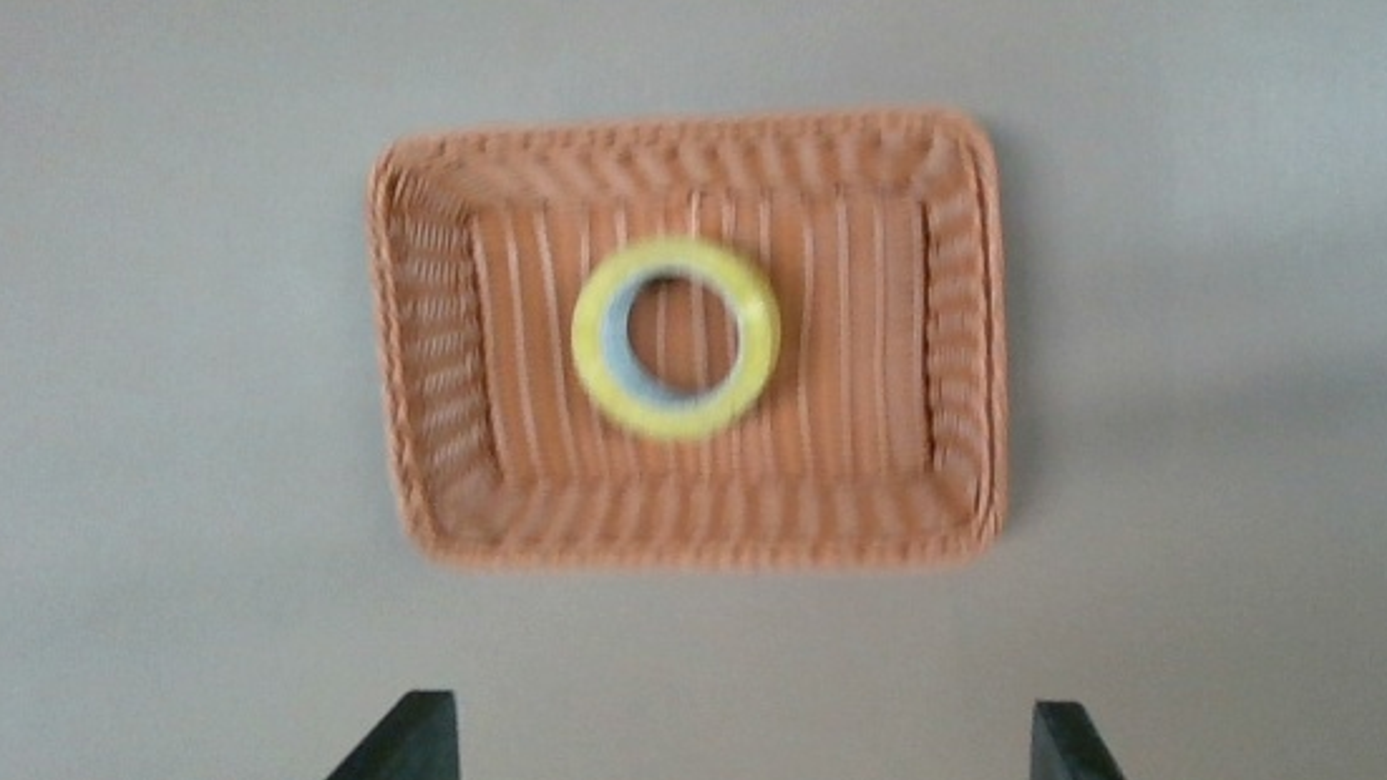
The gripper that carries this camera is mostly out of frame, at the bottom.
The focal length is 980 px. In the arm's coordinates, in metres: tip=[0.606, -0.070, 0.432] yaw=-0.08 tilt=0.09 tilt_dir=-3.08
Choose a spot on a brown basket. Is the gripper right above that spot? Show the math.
Brown basket: pixel (869, 451)
Where the gripper would land: (854, 416)
Error right in the picture ≈ 0.009 m
Error up in the picture ≈ -0.021 m
Picture right, in the arm's axes = (cos(yaw), sin(yaw)) = (cos(-0.08), sin(-0.08)) = (0.997, -0.080)
Picture up, in the arm's axes = (-sin(yaw), cos(yaw)) = (0.080, 0.997)
Move = error right × picture right + error up × picture up = 0.009 × (0.997, -0.080) + (-0.021) × (0.080, 0.997) = (0.007, -0.022) m
New position = tip + move = (0.606, -0.070) + (0.007, -0.022) = (0.613, -0.092) m
Distance to move = √(0.007² + (-0.022)²) = 0.023 m
Lined up (within 0.02 m)? 0.023 ≥ 0.02, so no
